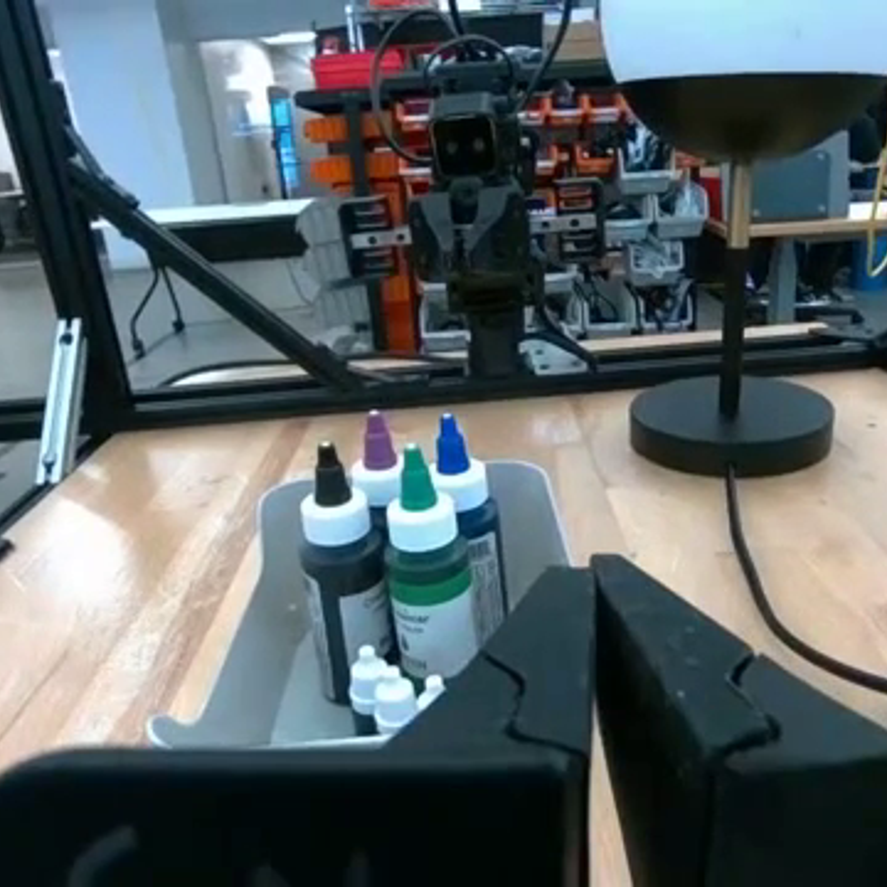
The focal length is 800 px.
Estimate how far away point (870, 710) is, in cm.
33.7
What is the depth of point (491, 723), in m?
0.06
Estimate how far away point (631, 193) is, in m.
2.20
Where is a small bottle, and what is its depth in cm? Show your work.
Pixel: (427, 570)
Endpoints: (420, 451), (437, 674)
Span in pixels = √((437 - 420)² + (674 - 451)²) = 224 px
Actual span ≈ 9.4 cm
Depth = focal length · actual span / span in pixels = 800 · 9.4 / 224 = 33.6 cm
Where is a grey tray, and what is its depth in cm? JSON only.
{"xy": [269, 710], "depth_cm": 34.1}
